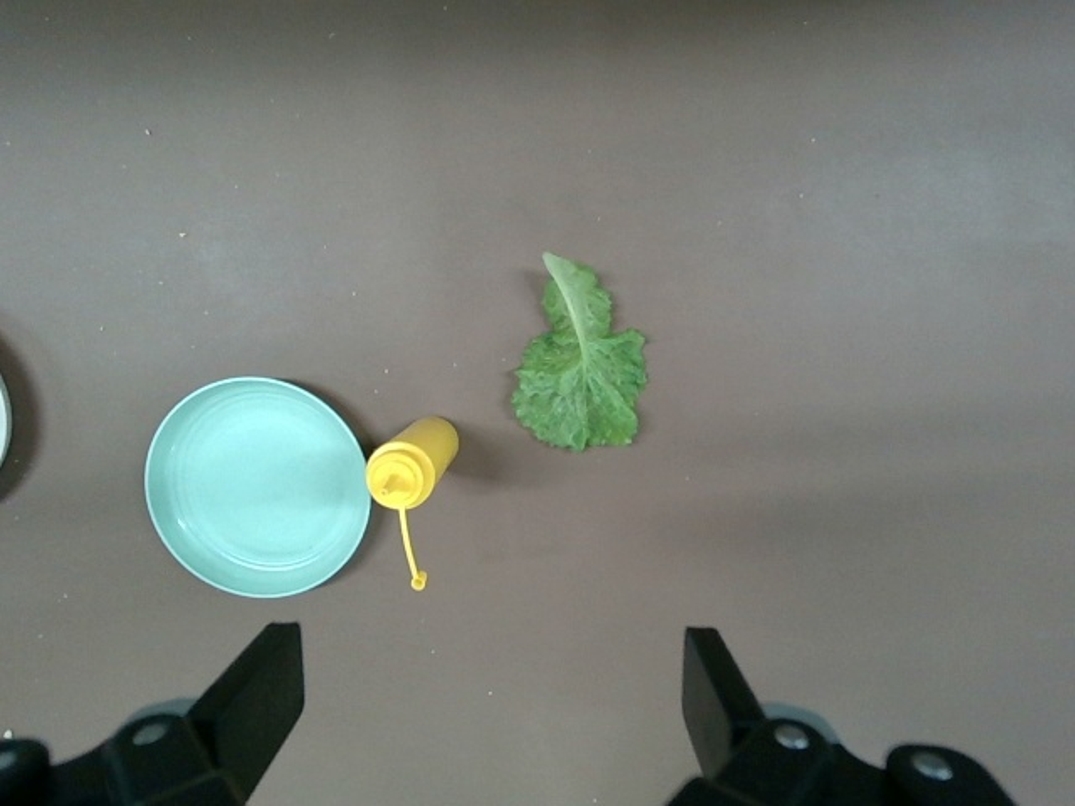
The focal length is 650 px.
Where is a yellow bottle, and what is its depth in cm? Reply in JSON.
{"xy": [412, 462], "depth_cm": 43.0}
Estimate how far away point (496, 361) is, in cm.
57.2
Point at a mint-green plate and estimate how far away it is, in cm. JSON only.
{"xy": [256, 487], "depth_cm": 58.3}
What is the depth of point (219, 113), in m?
0.544
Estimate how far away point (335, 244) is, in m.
0.559
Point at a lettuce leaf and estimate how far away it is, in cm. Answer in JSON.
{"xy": [580, 361], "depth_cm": 55.3}
